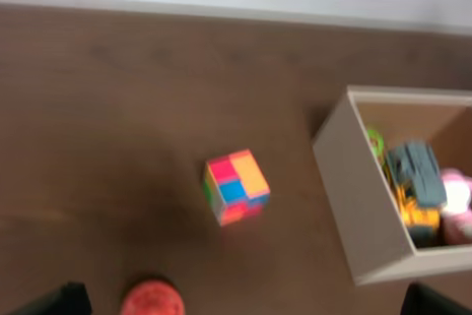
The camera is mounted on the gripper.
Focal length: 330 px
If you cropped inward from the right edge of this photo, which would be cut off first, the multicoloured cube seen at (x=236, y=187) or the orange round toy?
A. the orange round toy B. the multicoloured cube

B.

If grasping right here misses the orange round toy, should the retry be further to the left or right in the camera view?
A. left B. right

A.

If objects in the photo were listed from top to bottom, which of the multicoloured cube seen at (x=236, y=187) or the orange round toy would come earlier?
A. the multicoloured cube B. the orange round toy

A.

